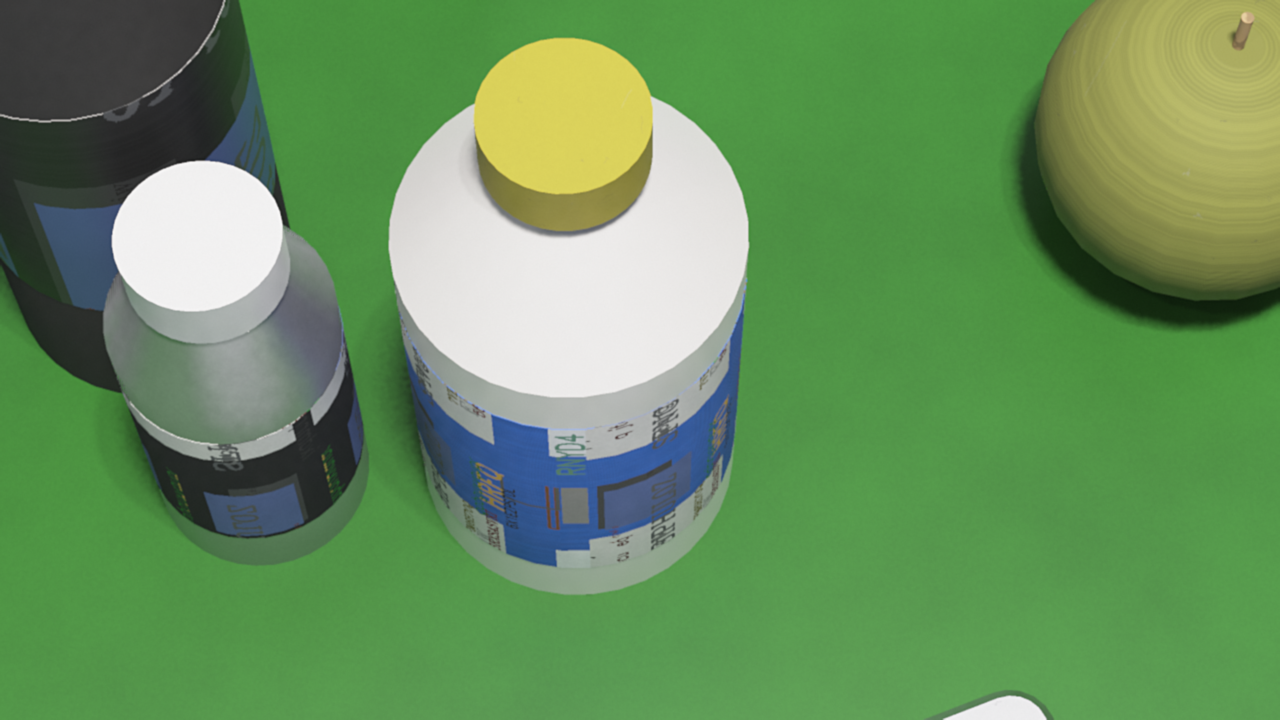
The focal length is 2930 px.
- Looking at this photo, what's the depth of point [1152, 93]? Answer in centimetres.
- 58.0 centimeters
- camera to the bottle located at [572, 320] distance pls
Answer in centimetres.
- 50.6 centimeters
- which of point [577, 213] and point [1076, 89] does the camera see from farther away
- point [1076, 89]
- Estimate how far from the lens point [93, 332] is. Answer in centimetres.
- 59.4 centimeters
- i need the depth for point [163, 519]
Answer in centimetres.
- 60.7 centimeters
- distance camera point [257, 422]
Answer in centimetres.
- 54.2 centimeters
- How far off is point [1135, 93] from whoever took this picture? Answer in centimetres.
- 58.1 centimeters
